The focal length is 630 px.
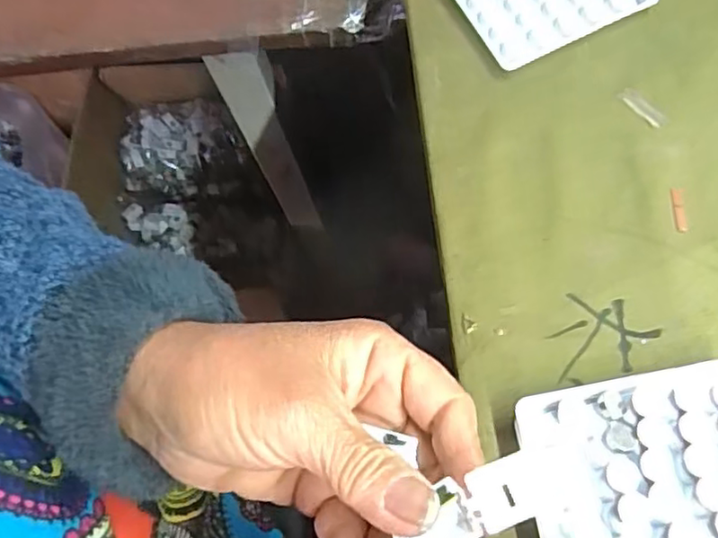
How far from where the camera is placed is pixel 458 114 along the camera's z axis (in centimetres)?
30.2

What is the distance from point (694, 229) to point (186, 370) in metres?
0.219

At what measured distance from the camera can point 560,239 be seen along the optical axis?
27.8 cm

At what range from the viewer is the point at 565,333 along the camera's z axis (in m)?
0.263

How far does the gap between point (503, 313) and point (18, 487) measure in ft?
0.625

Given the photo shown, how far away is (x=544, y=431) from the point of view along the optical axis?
0.240 metres

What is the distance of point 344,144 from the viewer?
881 mm

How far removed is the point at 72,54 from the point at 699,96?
361mm

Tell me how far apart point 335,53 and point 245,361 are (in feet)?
1.963

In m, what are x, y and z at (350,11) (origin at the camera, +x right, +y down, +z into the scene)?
(-0.004, -0.158, 0.379)

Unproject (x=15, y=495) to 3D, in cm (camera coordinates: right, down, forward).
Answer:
(-11.5, 7.6, 23.2)

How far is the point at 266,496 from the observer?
0.817 feet

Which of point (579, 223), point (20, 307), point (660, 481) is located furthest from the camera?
point (579, 223)

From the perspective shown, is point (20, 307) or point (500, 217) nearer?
point (20, 307)

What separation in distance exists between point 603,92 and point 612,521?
7.62 inches

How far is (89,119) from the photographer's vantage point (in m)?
0.969

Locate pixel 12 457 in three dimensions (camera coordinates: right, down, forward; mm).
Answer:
(-120, 66, 239)

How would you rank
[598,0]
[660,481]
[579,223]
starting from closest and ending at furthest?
[660,481], [579,223], [598,0]

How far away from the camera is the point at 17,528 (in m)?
0.228

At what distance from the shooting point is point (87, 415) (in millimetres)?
223

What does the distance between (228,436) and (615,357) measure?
0.157m

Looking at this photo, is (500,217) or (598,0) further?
(598,0)

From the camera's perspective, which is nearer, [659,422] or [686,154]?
[659,422]
